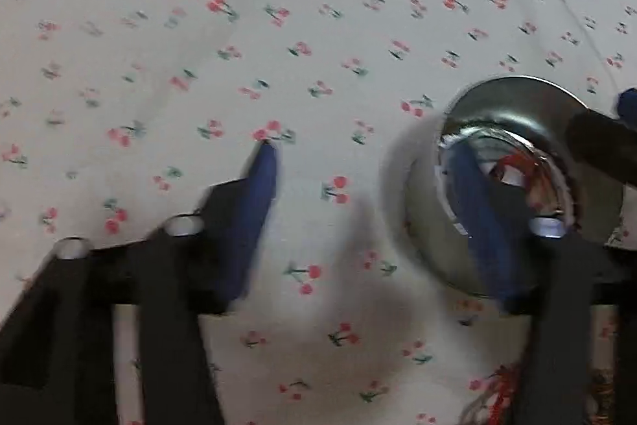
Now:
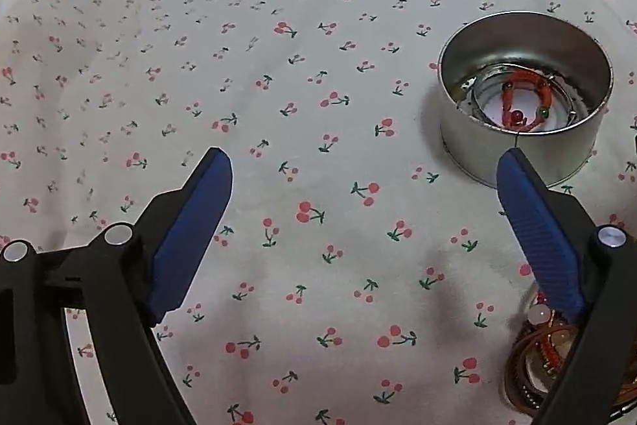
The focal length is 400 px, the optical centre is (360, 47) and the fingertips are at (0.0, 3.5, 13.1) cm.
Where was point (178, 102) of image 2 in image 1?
[72, 81]
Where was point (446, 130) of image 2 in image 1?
[412, 205]
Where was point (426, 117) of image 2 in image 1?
[389, 182]
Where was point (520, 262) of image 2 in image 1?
[471, 378]
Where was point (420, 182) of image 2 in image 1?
[372, 272]
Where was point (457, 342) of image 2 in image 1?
out of view
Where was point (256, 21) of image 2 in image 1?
out of view
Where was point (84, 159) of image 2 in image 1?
out of view
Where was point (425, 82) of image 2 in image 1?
[394, 131]
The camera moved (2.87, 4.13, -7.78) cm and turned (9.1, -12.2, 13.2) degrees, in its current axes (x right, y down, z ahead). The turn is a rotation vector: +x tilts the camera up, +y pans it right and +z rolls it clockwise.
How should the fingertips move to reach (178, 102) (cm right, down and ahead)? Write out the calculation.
Match in image 1: (72, 81)
Lens distortion: too large to triangulate
Estimated depth ≈ 28.4 cm
Right of the camera ≈ -14.0 cm
Down from the camera ≈ 4.2 cm
Offset = (right, down, depth) − fingertips = (-14.0, 4.2, 28.4) − (0.0, 3.5, 13.1) = (-14.0, 0.7, 15.3) cm
Is that point where the fingertips would close? no
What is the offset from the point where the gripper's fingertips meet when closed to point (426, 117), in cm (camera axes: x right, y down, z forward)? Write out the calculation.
Match in image 1: (389, 182)
Lens distortion: small
With the camera's turn undone = (389, 182) rotated by (-9.1, 12.2, -13.2) degrees = (524, 244)
Parallax in y = 244 − 117 = 127 px
Pixels from centre = 244 − 47 = 197 px
Depth = (focal length × move down − pixels from centre × move ahead) ÷ parallax = (400 × 4.13 − 197 × (-7.78)) ÷ 127 = (1652 − (-1532.66)) ÷ 127 = 3184.66 ÷ 127 = 25.1 cm
Right of the camera = (x − centre x) × depth ÷ focal length = (426 − 360) × 25.1 ÷ 400 = 4.1 cm
Down from the camera = (y − centre y) × depth ÷ focal length = (117 − 47) × 25.1 ÷ 400 = 4.4 cm
Offset = (right, down, depth) − fingertips = (4.1, 4.4, 25.1) − (0.0, 3.5, 13.1) = (4.1, 0.9, 12.0) cm
Is that point where the fingertips would close? no
